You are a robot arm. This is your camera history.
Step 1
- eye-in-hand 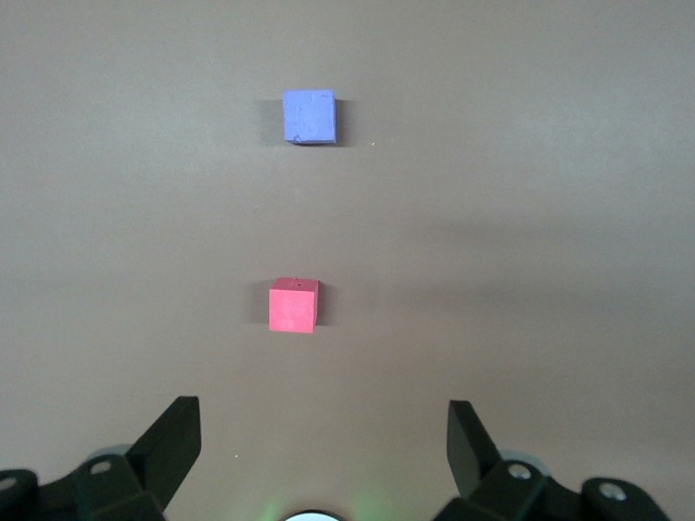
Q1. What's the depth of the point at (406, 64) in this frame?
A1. 554 millimetres

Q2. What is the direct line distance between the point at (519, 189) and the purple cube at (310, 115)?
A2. 305 millimetres

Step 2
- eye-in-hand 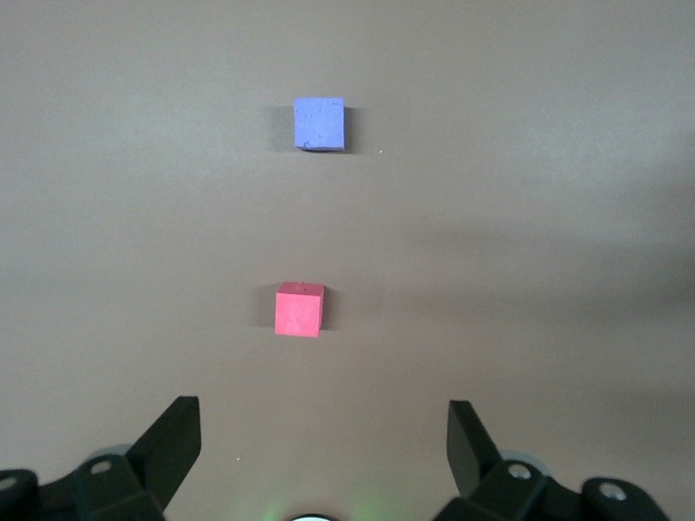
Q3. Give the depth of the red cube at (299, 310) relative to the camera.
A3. 572 millimetres

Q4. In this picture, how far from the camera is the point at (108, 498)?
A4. 91 millimetres

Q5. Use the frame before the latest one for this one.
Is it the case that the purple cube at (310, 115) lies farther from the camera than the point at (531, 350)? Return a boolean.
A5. False

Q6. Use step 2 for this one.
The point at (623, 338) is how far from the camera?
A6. 635 millimetres

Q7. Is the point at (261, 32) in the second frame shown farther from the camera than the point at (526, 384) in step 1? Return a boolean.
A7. False

